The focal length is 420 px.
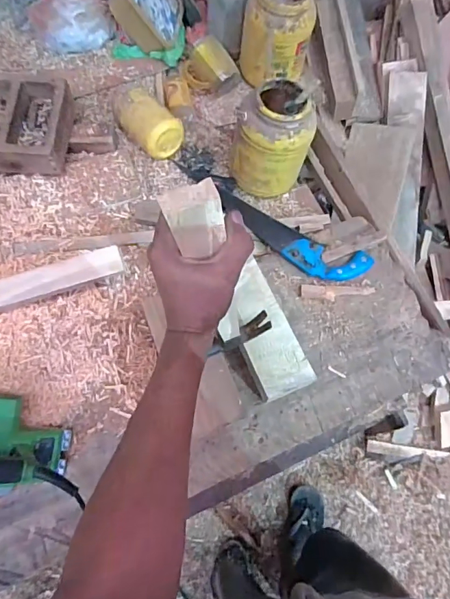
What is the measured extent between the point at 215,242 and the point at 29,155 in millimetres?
582

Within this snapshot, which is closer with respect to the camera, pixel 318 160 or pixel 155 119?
pixel 155 119

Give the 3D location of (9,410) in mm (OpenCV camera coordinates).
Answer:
(-319, 164, 626)

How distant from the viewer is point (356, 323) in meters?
0.82

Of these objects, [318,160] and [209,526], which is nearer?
[318,160]

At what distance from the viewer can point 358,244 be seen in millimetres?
871

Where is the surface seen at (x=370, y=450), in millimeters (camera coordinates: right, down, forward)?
(479, 497, 1396)

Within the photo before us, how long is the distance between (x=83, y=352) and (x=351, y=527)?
1078 mm

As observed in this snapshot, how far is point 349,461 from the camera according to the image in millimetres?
1394

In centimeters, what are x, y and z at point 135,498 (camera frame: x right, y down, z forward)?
(-7.1, 15.9, 34.2)

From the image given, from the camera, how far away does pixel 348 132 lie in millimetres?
1177

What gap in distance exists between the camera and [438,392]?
53.10 inches

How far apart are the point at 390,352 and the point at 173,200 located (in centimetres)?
63.7

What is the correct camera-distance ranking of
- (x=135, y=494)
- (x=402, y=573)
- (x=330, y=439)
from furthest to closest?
(x=402, y=573)
(x=330, y=439)
(x=135, y=494)

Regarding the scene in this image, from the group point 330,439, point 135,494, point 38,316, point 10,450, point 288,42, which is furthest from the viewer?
point 330,439

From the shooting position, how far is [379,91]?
45.77 inches

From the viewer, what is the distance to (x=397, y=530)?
4.387ft

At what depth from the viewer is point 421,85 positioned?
3.681 ft

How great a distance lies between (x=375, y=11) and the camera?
135.9 cm

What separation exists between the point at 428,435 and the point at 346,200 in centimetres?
86.4

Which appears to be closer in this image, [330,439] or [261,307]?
[261,307]

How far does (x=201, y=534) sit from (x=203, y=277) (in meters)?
1.24

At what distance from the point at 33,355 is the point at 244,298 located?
38.5 cm
